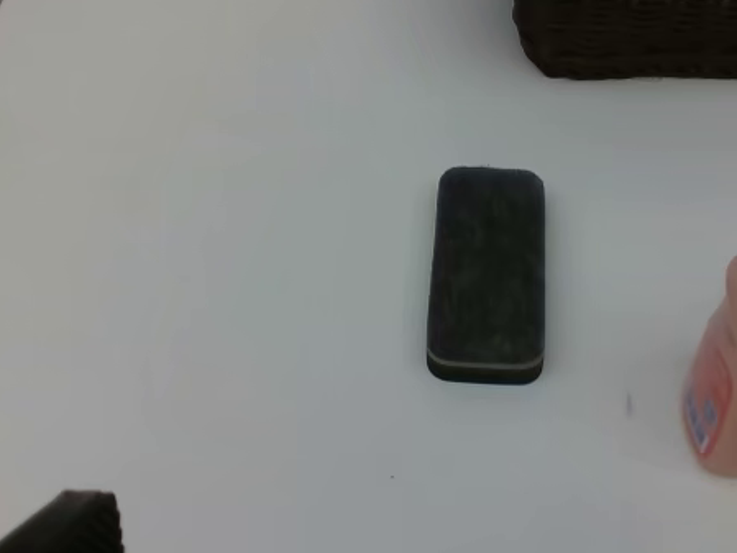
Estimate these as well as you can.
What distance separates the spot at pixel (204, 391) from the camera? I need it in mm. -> 433
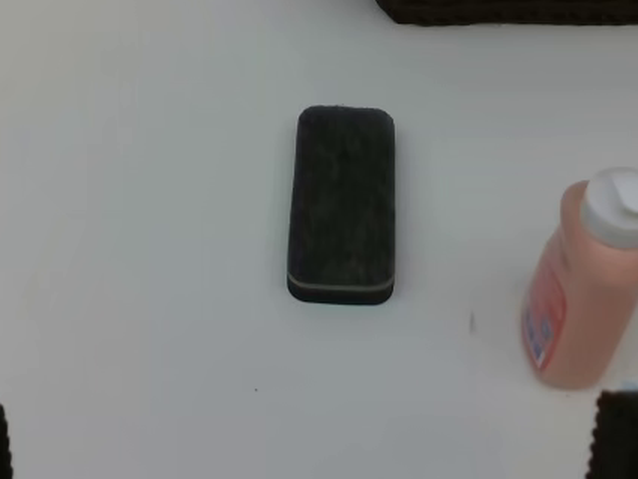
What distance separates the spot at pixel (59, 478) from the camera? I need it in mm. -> 382
